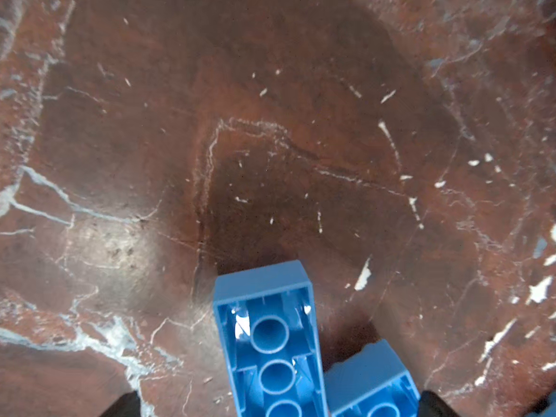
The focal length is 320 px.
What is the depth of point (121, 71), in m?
0.10
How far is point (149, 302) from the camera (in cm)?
12.0
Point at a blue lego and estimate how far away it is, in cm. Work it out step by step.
Location: (263, 304)
Edge pixels: (228, 372), (320, 353)
Size in pixels = sqrt((320 - 228)^2 + (372 - 353)^2) = 94 px
True size ≈ 3.1 cm
Distance from the camera = focal length * true size / size in pixels = 320 * 3.1 / 94 = 10.6 cm
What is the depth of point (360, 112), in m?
0.11
